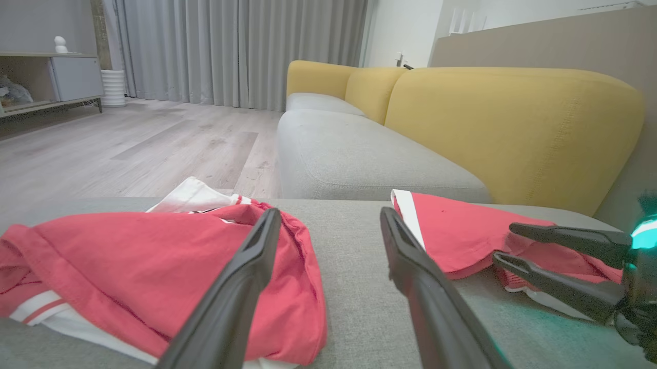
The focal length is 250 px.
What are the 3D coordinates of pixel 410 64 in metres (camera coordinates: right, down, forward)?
(0.645, -1.042, 1.960)

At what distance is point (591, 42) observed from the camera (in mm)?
768

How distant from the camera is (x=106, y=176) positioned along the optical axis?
1173 millimetres

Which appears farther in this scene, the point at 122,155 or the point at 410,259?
the point at 122,155

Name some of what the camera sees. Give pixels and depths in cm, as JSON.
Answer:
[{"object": "grey sofa seat", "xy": [360, 159], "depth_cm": 69.6}]

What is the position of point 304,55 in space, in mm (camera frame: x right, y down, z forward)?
(-317, -1828, 3233)

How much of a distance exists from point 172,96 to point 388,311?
386.4 centimetres

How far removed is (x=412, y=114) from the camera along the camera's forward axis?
128.1 centimetres

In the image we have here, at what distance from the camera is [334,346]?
185 mm

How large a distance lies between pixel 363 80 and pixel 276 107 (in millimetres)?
1707

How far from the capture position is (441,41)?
5.242ft

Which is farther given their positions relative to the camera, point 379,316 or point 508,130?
point 508,130

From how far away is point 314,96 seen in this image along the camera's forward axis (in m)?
2.322

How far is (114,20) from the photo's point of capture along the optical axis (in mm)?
2676

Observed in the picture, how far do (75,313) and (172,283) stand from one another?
0.199ft

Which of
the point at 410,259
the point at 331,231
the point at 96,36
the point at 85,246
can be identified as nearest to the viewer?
the point at 410,259

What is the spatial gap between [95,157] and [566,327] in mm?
1914

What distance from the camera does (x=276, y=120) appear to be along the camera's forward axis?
2.813 metres
